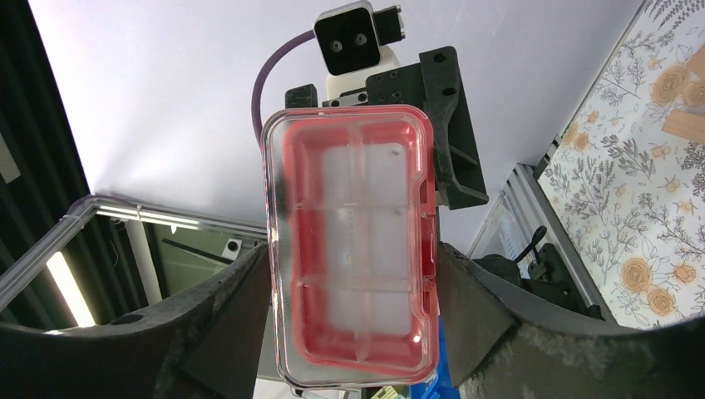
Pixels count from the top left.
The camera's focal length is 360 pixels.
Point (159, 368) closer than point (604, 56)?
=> Yes.
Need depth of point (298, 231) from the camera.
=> 154 millimetres.
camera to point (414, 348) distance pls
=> 152 millimetres.
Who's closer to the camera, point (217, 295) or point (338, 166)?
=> Point (217, 295).
